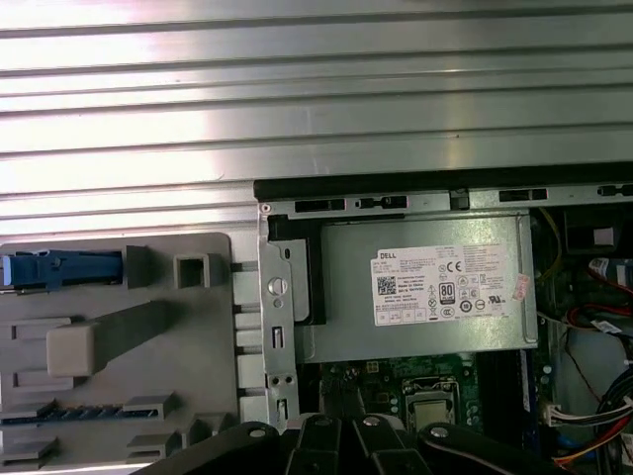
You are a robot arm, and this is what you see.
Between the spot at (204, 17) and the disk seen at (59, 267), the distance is 27.6 cm.
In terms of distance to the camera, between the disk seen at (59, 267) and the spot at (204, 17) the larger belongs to the spot at (204, 17).
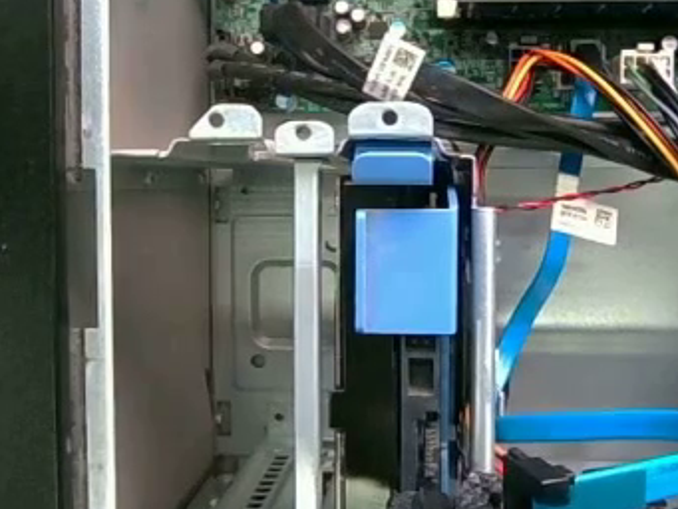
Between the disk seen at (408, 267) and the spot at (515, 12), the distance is 14.7 cm.
